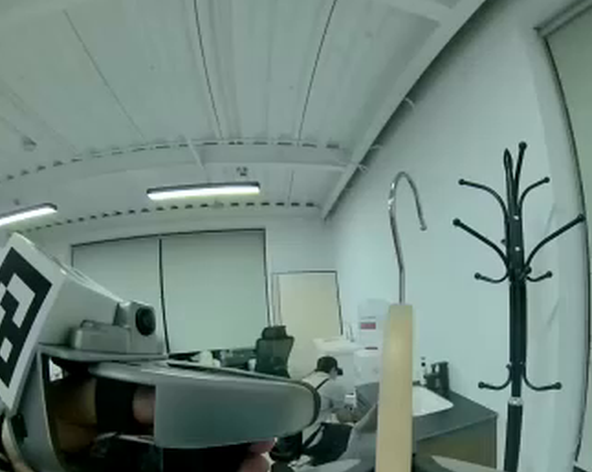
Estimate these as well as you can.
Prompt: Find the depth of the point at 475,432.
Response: Approx. 0.823 m

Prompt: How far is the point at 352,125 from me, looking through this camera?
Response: Approx. 2.608 m

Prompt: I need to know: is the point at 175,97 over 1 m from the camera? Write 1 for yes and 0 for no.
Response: 1

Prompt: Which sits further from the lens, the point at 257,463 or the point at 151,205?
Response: The point at 151,205

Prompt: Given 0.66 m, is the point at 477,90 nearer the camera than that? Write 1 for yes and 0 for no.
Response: 0

